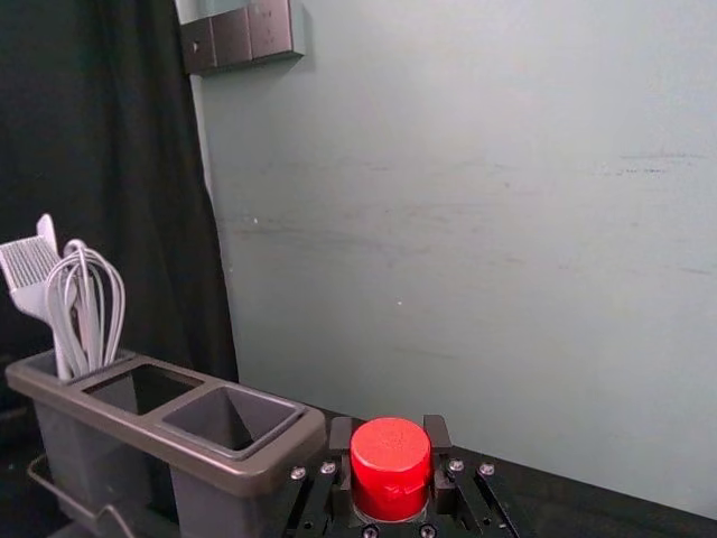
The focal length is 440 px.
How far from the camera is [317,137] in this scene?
787 millimetres

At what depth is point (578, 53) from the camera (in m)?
0.568

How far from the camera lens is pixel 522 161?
632 millimetres

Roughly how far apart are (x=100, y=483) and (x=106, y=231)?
2.141 feet

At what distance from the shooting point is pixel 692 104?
525mm

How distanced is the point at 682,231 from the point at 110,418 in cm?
65.1

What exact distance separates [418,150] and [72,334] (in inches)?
21.75

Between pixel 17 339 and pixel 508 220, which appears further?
pixel 17 339

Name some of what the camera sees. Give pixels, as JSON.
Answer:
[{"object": "red cap", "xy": [390, 460]}]

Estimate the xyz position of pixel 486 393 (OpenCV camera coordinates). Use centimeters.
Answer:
(21.8, 20.9, 74.1)

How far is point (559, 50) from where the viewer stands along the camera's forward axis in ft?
1.896

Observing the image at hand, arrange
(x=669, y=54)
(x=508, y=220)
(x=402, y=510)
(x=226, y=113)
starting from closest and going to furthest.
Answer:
1. (x=402, y=510)
2. (x=669, y=54)
3. (x=508, y=220)
4. (x=226, y=113)

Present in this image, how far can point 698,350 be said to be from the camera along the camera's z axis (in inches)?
22.81

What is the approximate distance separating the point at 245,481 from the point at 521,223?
1.871ft

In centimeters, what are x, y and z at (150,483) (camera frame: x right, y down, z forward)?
(-15.9, 16.4, 33.5)

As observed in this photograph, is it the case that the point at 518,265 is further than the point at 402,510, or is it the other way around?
the point at 518,265

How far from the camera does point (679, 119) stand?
0.534 meters

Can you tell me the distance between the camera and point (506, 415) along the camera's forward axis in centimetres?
73.2
